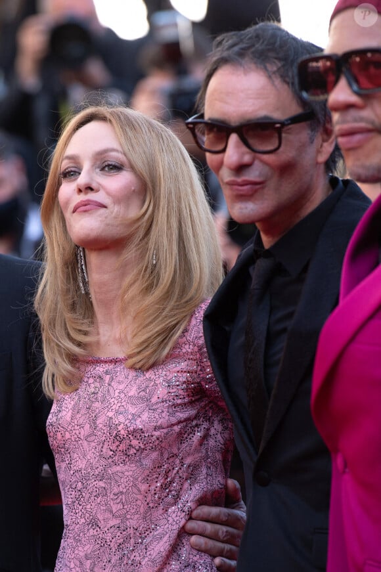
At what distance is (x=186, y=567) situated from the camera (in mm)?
4797

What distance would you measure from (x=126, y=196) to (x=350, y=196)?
1451mm

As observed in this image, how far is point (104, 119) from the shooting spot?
229 inches

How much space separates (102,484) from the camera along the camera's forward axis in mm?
4941

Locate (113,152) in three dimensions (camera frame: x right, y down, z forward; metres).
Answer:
(-0.26, -0.45, 5.57)

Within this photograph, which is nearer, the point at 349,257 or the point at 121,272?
the point at 349,257

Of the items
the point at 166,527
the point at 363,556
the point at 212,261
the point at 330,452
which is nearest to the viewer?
the point at 363,556

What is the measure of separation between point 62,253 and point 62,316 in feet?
1.07

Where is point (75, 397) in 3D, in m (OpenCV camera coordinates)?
(-0.37, 0.36, 5.30)

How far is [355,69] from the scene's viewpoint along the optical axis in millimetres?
3389

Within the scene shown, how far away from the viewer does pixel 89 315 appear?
580 centimetres

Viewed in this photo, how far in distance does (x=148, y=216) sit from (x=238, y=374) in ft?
4.51

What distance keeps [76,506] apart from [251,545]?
3.82ft

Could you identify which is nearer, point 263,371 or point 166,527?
point 263,371

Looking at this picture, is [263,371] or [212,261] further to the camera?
[212,261]

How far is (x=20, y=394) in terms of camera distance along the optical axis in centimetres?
558

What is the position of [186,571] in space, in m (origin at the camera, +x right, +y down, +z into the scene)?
(-0.01, 0.83, 4.78)

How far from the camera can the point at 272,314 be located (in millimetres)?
4152

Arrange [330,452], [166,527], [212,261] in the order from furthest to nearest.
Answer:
[212,261]
[166,527]
[330,452]

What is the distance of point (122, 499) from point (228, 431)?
1.65 ft

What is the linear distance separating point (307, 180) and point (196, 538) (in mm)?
1248

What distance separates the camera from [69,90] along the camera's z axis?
428 inches

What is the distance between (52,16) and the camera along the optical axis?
41.3 ft
